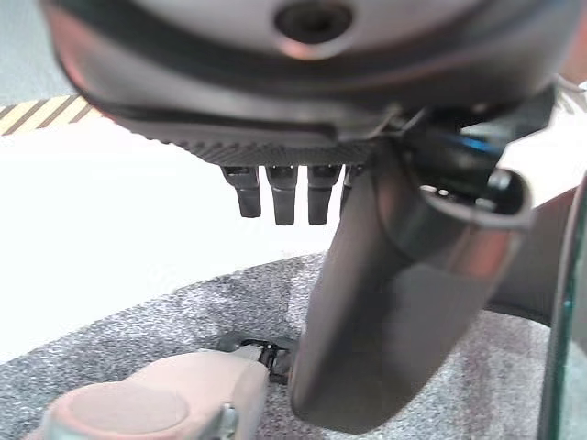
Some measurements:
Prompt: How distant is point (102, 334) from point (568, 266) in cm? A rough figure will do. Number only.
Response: 57

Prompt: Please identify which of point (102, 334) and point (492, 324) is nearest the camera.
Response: point (102, 334)

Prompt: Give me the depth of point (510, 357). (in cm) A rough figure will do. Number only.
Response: 52

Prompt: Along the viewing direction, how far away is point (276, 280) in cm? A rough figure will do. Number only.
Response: 49

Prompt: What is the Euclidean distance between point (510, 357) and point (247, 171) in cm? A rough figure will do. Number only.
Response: 63

